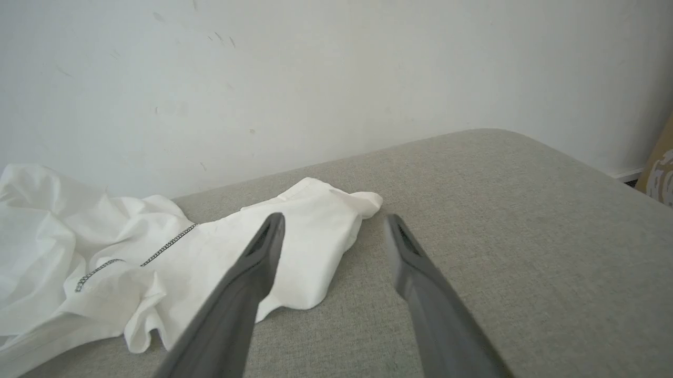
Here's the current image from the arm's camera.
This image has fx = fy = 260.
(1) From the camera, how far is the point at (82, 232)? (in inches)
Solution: 11.9 inches.
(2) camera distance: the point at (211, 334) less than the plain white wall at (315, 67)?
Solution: Yes.
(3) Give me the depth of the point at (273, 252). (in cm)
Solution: 9.1 centimetres.
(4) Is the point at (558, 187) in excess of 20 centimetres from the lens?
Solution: Yes.
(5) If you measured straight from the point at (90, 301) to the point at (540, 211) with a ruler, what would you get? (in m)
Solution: 0.373 metres.
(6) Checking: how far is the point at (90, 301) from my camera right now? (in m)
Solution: 0.185 metres.
